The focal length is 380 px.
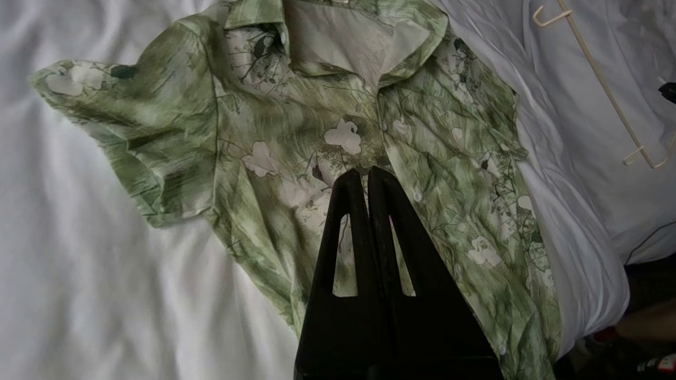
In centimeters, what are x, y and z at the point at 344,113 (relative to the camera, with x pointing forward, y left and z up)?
(46.8, -0.7, 9.4)

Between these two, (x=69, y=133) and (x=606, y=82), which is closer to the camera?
(x=69, y=133)

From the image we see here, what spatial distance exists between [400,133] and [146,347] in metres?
0.384

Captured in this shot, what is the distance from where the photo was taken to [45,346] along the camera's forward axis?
24.1cm

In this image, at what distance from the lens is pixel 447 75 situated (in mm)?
619

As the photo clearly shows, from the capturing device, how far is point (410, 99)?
561 millimetres

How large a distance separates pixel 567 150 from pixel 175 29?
0.703 metres

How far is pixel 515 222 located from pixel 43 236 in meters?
0.566

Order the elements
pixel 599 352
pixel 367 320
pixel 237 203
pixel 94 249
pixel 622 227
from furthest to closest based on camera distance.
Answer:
pixel 622 227, pixel 599 352, pixel 237 203, pixel 94 249, pixel 367 320

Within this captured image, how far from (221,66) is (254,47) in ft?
0.184

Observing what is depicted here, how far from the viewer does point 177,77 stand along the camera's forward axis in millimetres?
342

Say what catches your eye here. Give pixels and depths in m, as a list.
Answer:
- shirt [282,117]: 0.407 m

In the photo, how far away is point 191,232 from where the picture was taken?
1.080 feet

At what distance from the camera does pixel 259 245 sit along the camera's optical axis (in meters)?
0.340

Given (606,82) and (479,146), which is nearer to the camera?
(479,146)

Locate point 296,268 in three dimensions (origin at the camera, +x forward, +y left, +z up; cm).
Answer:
(33.6, 3.8, -7.0)

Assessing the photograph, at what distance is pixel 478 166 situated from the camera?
1.832 ft

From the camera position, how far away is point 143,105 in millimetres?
337
